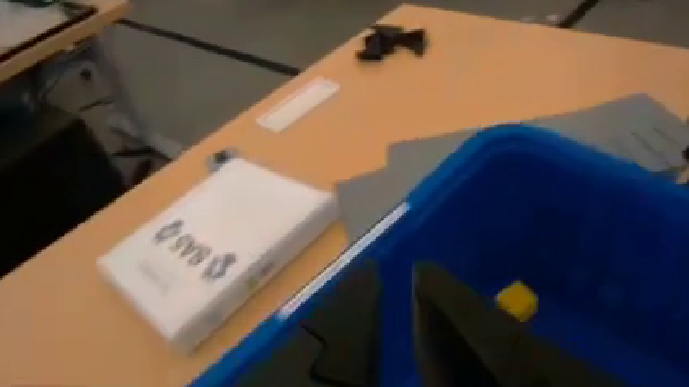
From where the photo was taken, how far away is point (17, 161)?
4.886ft

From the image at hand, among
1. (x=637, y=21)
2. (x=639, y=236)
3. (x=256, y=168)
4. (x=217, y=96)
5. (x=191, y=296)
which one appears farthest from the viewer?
(x=217, y=96)

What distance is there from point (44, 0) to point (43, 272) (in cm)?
164.0

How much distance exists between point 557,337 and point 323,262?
1.071 ft

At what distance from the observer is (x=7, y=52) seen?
1.779 metres

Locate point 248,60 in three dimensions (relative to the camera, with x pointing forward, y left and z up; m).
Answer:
(2.812, 0.512, 0.707)

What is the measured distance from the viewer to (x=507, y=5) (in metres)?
2.508

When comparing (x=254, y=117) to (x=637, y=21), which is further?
(x=637, y=21)

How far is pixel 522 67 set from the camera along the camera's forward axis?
3.149 ft

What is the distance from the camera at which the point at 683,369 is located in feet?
1.550

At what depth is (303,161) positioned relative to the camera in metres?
0.913

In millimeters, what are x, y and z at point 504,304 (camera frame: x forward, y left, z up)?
(551, -168, -117)

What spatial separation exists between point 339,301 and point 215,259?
27.10 inches

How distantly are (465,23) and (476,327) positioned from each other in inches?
45.91

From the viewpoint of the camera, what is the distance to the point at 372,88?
1038 mm

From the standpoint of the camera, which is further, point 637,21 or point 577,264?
point 637,21

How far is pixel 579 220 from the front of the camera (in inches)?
18.48

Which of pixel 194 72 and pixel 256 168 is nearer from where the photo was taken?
pixel 256 168

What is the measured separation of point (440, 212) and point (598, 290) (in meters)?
0.192

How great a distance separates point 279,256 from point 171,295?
15.2 centimetres

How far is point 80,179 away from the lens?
1632mm

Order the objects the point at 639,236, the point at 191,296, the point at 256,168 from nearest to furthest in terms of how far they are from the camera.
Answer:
the point at 639,236 → the point at 191,296 → the point at 256,168

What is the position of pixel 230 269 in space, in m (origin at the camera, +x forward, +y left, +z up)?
(0.717, 0.154, -0.102)
